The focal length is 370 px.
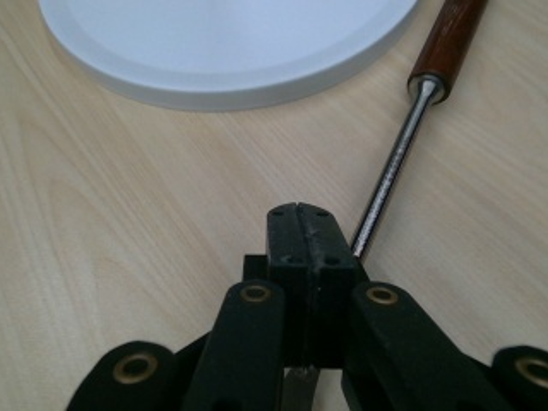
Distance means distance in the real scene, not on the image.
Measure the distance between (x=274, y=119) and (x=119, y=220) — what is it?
7.7 cm

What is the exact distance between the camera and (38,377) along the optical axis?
12.1cm

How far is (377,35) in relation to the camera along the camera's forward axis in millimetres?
166

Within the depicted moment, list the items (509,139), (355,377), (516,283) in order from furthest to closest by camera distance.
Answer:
(509,139), (516,283), (355,377)

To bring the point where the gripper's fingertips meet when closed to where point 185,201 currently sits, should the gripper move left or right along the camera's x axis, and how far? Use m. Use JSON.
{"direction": "left", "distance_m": 0.040}

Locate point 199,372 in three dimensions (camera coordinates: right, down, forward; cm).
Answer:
(-1.1, 2.4, 5.2)

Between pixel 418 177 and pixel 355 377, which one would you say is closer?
pixel 355 377

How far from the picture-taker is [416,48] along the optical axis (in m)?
0.177

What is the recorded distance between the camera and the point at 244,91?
0.156 meters

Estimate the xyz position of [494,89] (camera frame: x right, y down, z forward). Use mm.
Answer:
(96, -51, 165)

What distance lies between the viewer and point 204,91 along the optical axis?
0.511 feet

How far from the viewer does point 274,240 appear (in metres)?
0.084

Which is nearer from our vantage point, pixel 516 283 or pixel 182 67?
pixel 516 283

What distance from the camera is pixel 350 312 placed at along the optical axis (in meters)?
0.071

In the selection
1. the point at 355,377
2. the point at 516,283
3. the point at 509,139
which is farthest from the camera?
the point at 509,139

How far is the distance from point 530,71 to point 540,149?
1.64 inches

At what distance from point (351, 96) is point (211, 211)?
0.081 meters

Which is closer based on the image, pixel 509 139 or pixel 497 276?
pixel 497 276

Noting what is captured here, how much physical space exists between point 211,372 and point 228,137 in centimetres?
12.0

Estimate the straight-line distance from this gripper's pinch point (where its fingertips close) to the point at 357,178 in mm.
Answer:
49

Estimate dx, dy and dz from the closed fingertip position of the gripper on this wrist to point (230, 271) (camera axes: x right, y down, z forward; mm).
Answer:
(-20, 17, 22)

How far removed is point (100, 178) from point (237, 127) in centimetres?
6.2

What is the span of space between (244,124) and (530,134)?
4.64 inches

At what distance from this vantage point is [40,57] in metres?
0.184

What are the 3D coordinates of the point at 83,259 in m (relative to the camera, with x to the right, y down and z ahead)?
(-0.073, 0.021, 0.138)

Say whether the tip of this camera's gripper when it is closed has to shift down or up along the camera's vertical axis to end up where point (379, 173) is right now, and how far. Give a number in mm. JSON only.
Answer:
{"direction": "up", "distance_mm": 19}

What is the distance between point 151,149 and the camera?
0.158m
